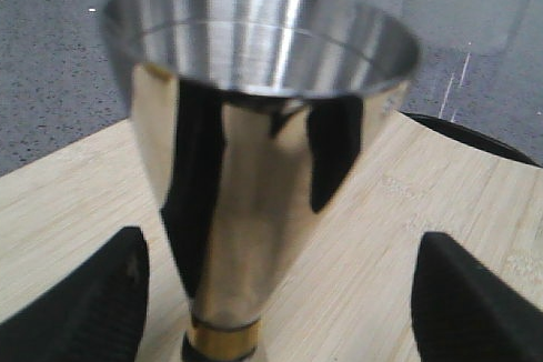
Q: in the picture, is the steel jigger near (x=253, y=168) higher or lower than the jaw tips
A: Higher
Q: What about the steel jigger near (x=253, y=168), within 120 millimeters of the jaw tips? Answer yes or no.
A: Yes
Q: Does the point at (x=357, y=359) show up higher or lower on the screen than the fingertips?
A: Lower
